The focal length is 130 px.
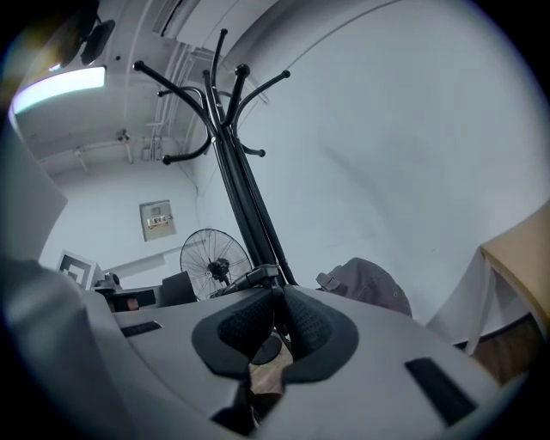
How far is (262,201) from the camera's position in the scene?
212 mm

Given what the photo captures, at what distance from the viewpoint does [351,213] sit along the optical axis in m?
0.60

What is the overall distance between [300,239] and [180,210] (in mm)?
1972

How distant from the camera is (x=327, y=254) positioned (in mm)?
716

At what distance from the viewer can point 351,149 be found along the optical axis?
532mm

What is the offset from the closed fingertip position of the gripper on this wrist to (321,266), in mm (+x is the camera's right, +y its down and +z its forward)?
(288, 234, 647)

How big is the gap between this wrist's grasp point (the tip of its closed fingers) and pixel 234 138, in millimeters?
250

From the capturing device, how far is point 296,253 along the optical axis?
861mm

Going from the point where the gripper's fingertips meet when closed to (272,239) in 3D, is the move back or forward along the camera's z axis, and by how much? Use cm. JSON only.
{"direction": "forward", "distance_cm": 9.7}

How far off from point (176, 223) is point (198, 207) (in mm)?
449

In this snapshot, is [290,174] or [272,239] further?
[290,174]

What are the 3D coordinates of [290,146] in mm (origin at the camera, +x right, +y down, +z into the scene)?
(92, -463, 747)

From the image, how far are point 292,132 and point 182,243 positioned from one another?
6.567 feet

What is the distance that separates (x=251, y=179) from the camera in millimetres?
214

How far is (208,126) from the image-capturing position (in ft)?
0.69

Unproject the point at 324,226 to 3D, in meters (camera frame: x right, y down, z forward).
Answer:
(0.270, 0.034, 0.702)

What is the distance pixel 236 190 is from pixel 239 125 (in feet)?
3.99

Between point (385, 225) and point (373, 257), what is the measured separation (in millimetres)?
170

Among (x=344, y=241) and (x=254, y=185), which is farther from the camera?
(x=344, y=241)

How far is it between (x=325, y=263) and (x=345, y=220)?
28.8 cm

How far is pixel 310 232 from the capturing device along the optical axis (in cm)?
76.7

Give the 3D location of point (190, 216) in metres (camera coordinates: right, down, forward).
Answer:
(-1.393, -0.057, 1.889)

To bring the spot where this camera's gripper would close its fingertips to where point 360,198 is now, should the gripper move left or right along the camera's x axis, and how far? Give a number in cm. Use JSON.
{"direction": "right", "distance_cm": 41.0}

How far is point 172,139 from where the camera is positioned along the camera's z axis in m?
1.70

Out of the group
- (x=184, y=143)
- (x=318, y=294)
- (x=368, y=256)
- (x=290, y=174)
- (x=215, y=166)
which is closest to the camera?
(x=318, y=294)

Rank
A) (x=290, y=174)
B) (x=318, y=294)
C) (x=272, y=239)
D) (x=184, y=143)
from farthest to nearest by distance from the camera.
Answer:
(x=184, y=143), (x=290, y=174), (x=272, y=239), (x=318, y=294)
